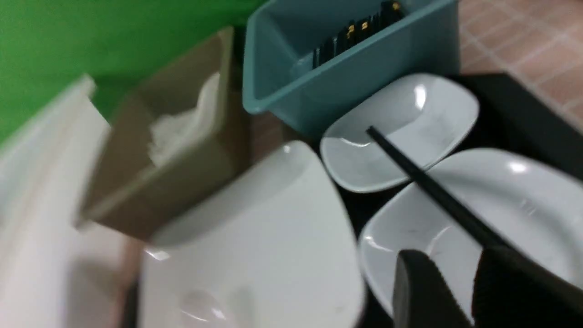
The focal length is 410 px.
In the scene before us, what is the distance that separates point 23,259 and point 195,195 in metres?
0.182

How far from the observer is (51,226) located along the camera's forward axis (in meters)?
0.468

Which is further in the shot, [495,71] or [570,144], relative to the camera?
[495,71]

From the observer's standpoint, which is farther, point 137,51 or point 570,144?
point 137,51

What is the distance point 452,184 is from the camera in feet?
0.944

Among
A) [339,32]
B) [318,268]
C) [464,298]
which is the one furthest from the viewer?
[339,32]

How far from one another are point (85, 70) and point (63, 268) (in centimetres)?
32.9

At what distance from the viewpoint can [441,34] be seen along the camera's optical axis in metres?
0.346

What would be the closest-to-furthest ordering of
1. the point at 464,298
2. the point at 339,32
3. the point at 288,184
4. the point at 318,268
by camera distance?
the point at 464,298
the point at 318,268
the point at 288,184
the point at 339,32

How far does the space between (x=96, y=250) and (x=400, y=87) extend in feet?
1.295

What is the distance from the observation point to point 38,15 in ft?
1.870

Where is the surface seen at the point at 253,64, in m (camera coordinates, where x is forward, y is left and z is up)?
(0.456, 0.050, 0.118)

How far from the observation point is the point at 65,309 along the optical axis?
0.425m

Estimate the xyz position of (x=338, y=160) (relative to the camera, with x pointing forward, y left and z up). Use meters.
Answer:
(0.389, -0.036, 0.011)

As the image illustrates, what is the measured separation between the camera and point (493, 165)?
0.266 metres

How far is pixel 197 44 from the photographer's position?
621mm

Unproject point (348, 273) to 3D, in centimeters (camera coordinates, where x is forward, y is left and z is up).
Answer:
(31.3, -3.7, -7.7)

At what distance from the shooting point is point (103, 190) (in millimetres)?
506

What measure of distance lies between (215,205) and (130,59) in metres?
0.305

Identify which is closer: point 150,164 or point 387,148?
point 387,148

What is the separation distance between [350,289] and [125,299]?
0.299 metres

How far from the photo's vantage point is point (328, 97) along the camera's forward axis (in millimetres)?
403

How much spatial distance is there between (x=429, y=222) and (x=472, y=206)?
30 mm
